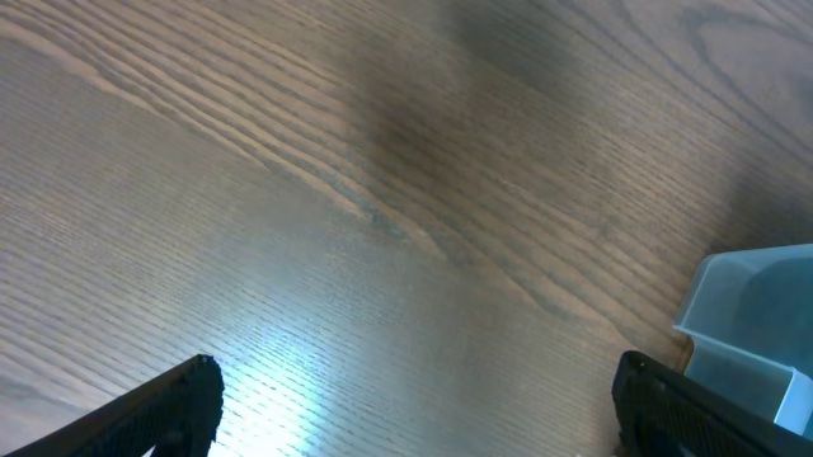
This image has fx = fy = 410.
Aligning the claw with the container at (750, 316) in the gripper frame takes 19.4 centimetres to the right and 7.5 centimetres down.
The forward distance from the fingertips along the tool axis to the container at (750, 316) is 11.7 centimetres.
